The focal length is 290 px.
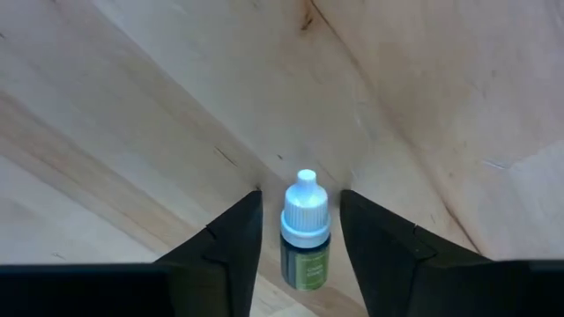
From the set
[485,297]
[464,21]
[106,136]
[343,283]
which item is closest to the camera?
[485,297]

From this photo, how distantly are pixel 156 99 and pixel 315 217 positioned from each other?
64mm

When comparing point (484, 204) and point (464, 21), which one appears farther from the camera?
point (484, 204)

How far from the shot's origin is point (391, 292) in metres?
0.07

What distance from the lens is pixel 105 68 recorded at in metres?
0.09

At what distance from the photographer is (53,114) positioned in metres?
0.10

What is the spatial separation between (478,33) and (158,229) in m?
0.13

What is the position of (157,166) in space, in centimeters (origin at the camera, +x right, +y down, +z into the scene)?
(-4.5, 0.3, 10.4)

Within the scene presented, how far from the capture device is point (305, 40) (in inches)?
3.15

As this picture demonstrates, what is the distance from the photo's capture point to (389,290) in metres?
0.07

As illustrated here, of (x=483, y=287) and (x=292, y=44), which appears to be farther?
(x=292, y=44)

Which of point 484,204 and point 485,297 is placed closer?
point 485,297

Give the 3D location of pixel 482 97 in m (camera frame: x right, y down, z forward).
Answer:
(0.062, -0.019, 0.086)

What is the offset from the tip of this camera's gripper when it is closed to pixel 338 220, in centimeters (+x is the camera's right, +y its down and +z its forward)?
(1.3, 0.6, 0.4)

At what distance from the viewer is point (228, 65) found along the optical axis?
0.08 m

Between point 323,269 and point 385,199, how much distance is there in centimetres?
3.5

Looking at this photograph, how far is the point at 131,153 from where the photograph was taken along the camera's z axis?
0.333 feet

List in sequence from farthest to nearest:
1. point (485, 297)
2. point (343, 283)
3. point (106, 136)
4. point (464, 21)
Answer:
1. point (343, 283)
2. point (106, 136)
3. point (464, 21)
4. point (485, 297)

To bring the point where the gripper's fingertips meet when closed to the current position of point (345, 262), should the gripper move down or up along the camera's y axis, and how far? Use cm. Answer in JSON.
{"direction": "down", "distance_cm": 2.7}

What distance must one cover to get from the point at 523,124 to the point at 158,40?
11.5cm

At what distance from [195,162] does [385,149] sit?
0.07 metres

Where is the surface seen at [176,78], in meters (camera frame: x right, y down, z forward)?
(-0.031, -0.024, 0.087)

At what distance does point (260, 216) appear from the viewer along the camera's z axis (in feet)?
0.31

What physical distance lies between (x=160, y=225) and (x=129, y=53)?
6.9 centimetres

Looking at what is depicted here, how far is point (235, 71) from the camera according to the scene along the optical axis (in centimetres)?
8.5

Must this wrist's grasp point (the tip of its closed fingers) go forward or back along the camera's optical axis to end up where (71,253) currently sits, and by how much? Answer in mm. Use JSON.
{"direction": "forward", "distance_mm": 21}

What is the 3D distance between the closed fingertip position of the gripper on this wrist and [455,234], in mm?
62
